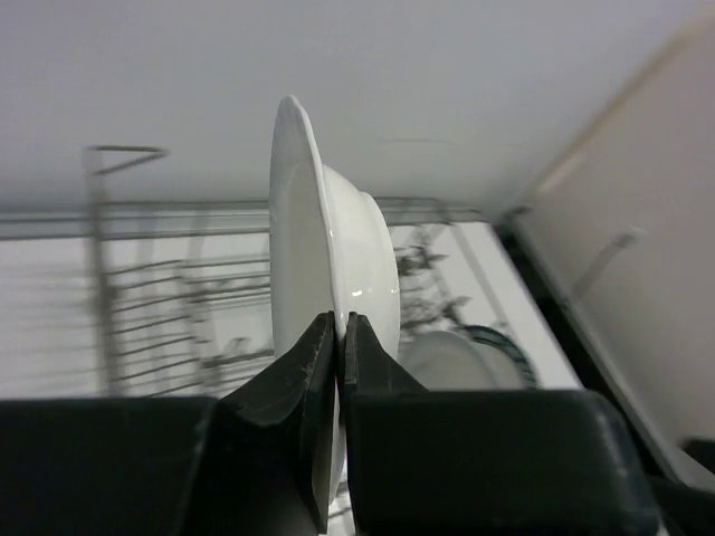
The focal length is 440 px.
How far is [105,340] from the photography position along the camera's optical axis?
1.752ft

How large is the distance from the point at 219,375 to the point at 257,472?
1.787ft

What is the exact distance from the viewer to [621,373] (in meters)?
0.960

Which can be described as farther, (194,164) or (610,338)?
(610,338)

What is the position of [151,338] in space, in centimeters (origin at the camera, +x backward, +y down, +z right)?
(-55.2, 9.0, -26.7)

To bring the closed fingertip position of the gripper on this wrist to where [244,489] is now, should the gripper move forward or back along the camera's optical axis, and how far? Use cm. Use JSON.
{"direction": "back", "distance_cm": 10.2}

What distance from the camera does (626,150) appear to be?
911 millimetres

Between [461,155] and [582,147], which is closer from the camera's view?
[461,155]

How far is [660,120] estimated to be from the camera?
0.850m

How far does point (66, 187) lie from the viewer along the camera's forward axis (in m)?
0.593

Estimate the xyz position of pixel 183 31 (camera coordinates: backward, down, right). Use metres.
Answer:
(-0.484, -0.264, -0.199)

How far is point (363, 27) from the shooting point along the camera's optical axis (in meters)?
0.561

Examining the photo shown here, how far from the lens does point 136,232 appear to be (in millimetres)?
626

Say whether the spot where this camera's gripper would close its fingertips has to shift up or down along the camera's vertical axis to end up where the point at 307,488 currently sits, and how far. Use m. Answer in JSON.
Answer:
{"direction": "down", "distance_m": 0.018}

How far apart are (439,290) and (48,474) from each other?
796 mm

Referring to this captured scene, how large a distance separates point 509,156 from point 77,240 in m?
0.829

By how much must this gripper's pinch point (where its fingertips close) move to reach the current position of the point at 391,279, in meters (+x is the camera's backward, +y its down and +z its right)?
(-0.036, -0.014, 0.019)

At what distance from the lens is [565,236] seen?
3.449ft

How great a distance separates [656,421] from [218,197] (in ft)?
3.204

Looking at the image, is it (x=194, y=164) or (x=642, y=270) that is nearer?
(x=194, y=164)

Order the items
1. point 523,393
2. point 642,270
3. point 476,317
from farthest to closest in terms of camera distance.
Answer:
1. point 642,270
2. point 476,317
3. point 523,393

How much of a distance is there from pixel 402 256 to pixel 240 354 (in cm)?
36.2

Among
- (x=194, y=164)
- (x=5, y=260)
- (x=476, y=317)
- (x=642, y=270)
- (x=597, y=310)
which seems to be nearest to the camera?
(x=5, y=260)

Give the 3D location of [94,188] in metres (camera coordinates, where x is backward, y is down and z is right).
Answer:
(-0.612, -0.113, -0.377)

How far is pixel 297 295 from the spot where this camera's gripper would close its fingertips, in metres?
0.061

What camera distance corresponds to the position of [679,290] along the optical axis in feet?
2.789

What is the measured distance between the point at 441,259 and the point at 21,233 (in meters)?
0.679
